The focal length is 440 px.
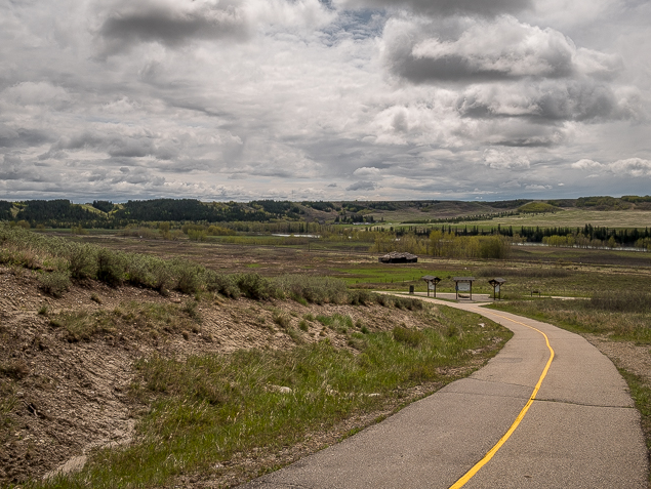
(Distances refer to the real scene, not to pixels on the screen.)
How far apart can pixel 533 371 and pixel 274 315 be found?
8.27 m

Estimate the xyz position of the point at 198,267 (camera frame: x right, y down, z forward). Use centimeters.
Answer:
(-467, 84, 1622)

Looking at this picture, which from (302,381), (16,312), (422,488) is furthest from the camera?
(302,381)

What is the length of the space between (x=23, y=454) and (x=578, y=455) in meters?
7.69

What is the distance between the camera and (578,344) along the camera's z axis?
1844 centimetres

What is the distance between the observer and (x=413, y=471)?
5.82 m

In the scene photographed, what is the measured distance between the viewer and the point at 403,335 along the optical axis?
18572 mm

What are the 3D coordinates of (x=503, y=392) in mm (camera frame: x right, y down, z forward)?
(4080, 3382, 10095)

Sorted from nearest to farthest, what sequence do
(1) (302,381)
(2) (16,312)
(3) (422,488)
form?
1. (3) (422,488)
2. (2) (16,312)
3. (1) (302,381)

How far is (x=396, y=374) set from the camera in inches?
474

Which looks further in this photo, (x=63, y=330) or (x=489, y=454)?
(x=63, y=330)

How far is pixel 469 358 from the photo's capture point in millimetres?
15812

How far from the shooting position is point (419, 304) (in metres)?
28.4

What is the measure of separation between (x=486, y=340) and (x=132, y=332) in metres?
16.7

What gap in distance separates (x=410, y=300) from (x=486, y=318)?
24.9ft

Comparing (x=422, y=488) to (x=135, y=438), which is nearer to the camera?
(x=422, y=488)

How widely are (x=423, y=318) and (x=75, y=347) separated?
19602 millimetres

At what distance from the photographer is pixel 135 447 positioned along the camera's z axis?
6756mm

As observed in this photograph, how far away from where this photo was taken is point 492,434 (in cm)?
724

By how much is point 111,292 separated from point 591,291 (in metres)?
63.3

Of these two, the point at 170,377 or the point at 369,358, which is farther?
the point at 369,358

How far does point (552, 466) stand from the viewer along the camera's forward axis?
5.99m

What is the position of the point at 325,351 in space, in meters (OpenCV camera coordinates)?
(0.00, 3.37, 13.91)
